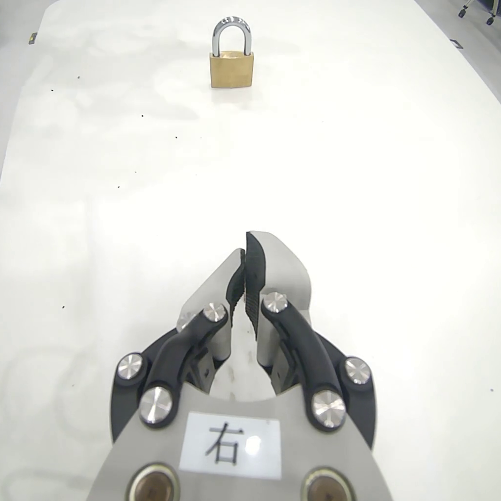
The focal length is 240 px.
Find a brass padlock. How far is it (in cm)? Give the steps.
Location: (231, 67)
Endpoints: (212, 52), (251, 52)
Apparent span = 251 - 212 = 39 px
True span ≈ 3.9 cm
Depth = focal length × true span / apparent span = 240 × 3.9 / 39 = 24.0 cm
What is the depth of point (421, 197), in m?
0.212
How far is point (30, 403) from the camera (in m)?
0.144
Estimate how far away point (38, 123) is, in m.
0.233
